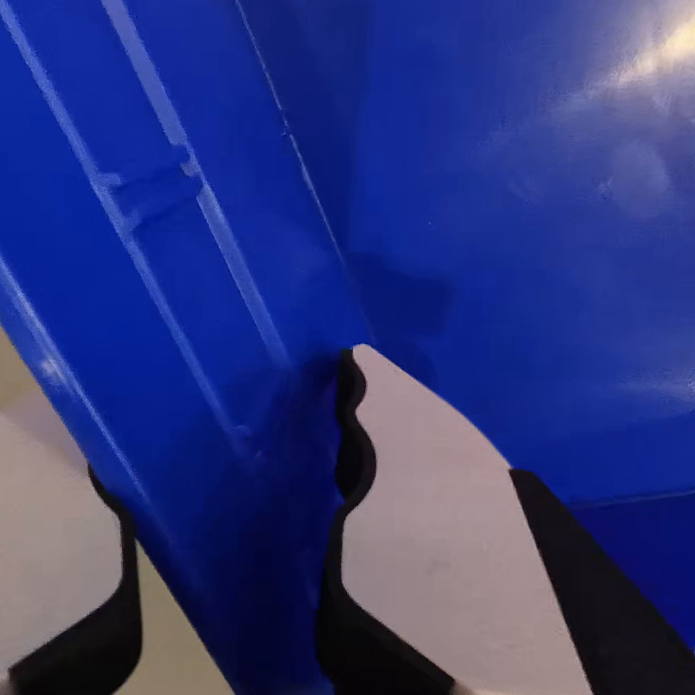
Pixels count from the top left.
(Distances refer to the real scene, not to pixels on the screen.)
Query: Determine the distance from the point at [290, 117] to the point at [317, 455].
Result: Straight-line distance, the point at [290, 117] to the point at [317, 455]: 8.3 centimetres.
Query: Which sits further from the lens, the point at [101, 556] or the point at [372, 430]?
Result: Between the point at [372, 430] and the point at [101, 556], the greater distance from the camera belongs to the point at [372, 430].
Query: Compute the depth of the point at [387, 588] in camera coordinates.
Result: The distance between the camera and the point at [387, 588] comes out to 7.3 centimetres.
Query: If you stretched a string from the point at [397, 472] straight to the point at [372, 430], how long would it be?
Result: Measured in 3D, the distance from the point at [397, 472] to the point at [372, 430] is 1.1 centimetres.
